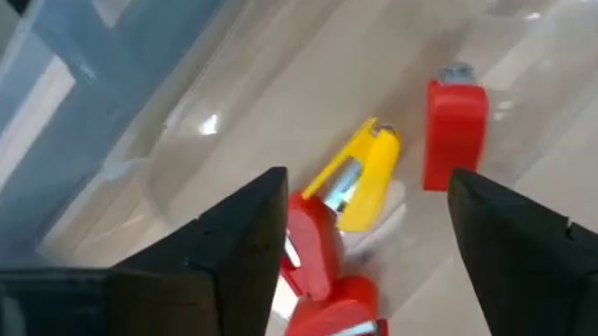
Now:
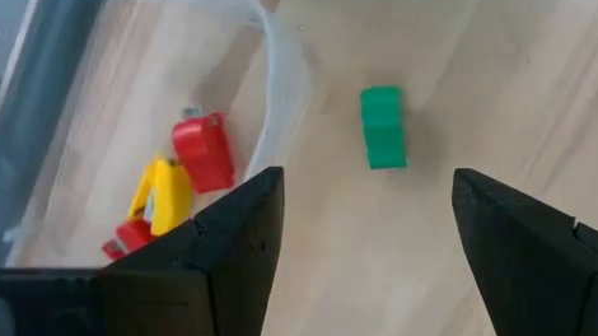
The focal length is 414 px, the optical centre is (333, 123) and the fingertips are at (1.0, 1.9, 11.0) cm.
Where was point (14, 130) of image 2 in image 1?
[149, 25]
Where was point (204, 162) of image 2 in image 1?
[462, 153]
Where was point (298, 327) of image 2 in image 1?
out of view
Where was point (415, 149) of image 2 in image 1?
out of view
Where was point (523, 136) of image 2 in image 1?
out of view
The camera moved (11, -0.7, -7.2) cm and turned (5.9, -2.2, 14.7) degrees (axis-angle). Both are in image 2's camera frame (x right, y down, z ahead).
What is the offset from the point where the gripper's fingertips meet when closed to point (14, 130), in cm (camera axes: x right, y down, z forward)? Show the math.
Match in image 1: (149, 25)
Lens distortion: small
Corrected for the turn = (149, 25) rotated by (-5.9, 2.2, -14.7) degrees = (157, 116)
Shift in x = 157 - 14 = 143 px
Pixels from centre = 157 - 333 = -176 px
Depth = (focal length * move right - pixels from centre * move ahead) / shift = (414 * 11 - (-176) * (-7.2)) / 143 = (4554 - 1267.2) / 143 = 3286.8 / 143 = 23.0 cm
Right of the camera ~ -18.0 cm
Down from the camera ~ 0.4 cm
From the fingertips = (right, down, depth) - fingertips = (-18.0, 0.4, 23.0) - (1.0, 1.9, 11.0) = (-19.0, -1.5, 12.0) cm
Between the fingers? no
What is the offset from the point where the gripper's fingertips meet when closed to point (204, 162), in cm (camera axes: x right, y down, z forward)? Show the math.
Match in image 1: (462, 153)
Lens distortion: small
Corrected for the turn = (462, 153) rotated by (-5.9, 2.2, -14.7) degrees = (490, 160)
Shift in x = 490 - 204 = 286 px
Pixels from centre = 490 - 333 = 157 px
Depth = (focal length * move right - pixels from centre * move ahead) / shift = (414 * 11 - 157 * (-7.2)) / 286 = (4554 - (-1130.4)) / 286 = 5684.4 / 286 = 19.9 cm
Right of the camera = (x - centre x) * depth / focal length = (204 - 333) * 19.9 / 414 = -6.2 cm
Down from the camera = (y - centre y) * depth / focal length = (162 - 123) * 19.9 / 414 = 1.9 cm
From the fingertips = (right, down, depth) - fingertips = (-6.2, 1.9, 19.9) - (1.0, 1.9, 11.0) = (-7.2, 0.0, 8.9) cm
Between the fingers? no
